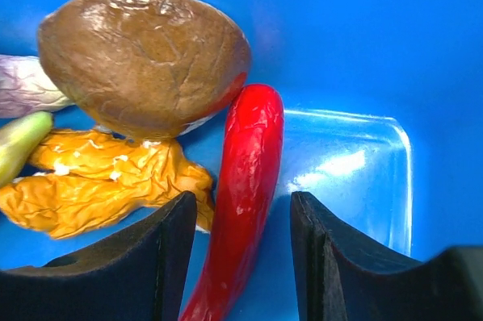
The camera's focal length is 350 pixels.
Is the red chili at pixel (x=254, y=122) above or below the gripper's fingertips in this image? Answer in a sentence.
The red chili at pixel (x=254, y=122) appears above the gripper's fingertips in the image.
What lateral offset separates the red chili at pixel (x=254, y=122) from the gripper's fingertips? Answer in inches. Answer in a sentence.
The off-center distance of the red chili from the gripper centerline is 0.2 inches right.
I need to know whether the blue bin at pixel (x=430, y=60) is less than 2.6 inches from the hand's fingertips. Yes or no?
no
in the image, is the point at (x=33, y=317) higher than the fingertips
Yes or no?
No.
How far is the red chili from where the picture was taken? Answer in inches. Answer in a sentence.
From the viewpoint of this photo, the red chili is 5.5 inches away.
